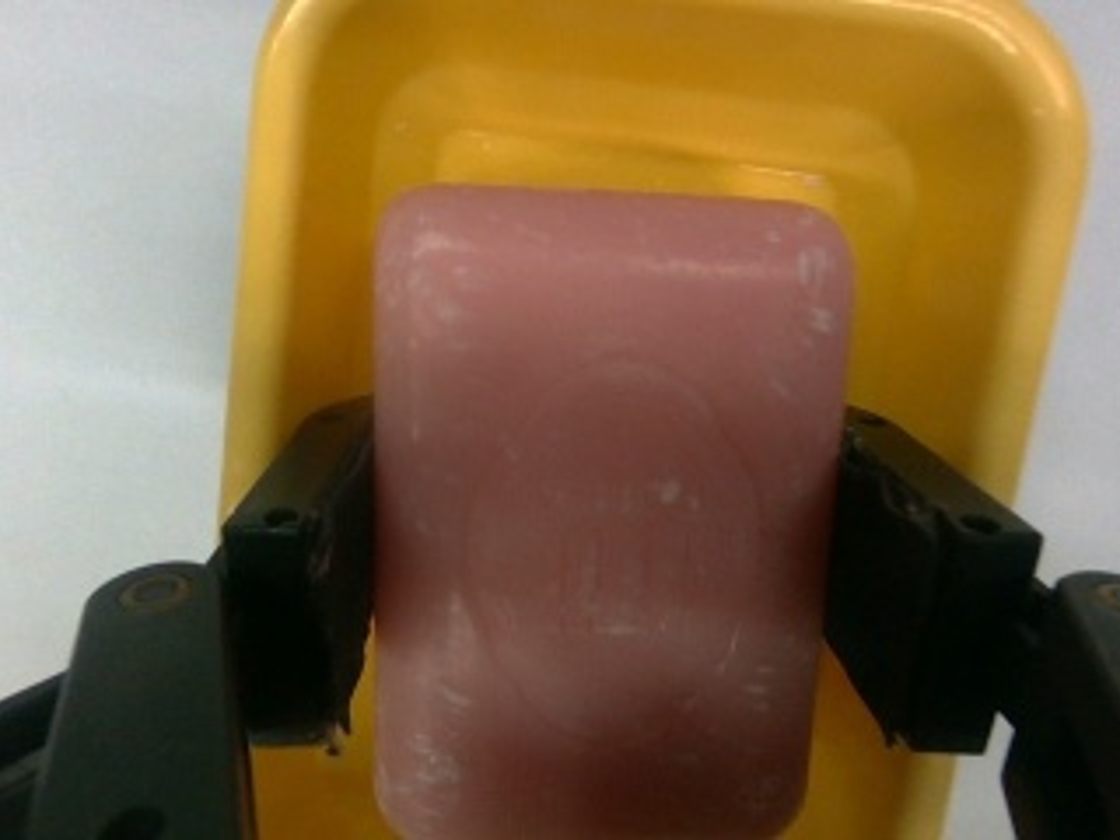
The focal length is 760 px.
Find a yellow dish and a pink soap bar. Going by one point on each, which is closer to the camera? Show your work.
Yellow dish: pixel (876, 110), depth ≈ 9.5 cm
Pink soap bar: pixel (614, 327), depth ≈ 7.1 cm
Depths: 7.1 < 9.5
Closer to the camera: pink soap bar
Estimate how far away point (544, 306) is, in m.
0.070
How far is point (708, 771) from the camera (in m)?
0.077
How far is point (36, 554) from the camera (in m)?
0.131
